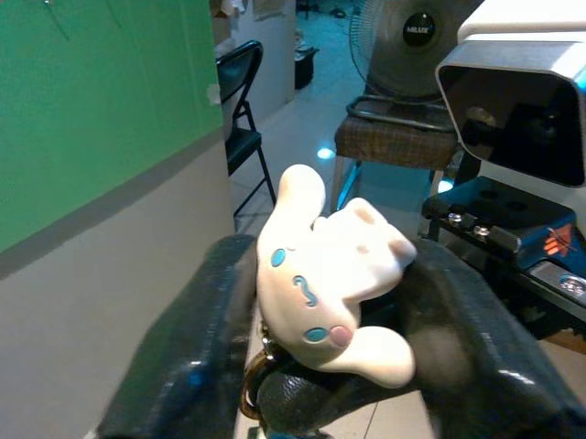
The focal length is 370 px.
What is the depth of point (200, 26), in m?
0.70
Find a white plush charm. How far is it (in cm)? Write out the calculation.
Location: (322, 265)
Endpoints: (258, 275), (401, 276)
Apparent size = √((401 - 258)² + (276 - 275)²) = 143 px
Physical size ≈ 3.4 cm
Distance from the camera = focal length × physical size / apparent size = 370 × 3.4 / 143 = 8.8 cm
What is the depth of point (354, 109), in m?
1.21
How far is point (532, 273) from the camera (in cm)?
11.7
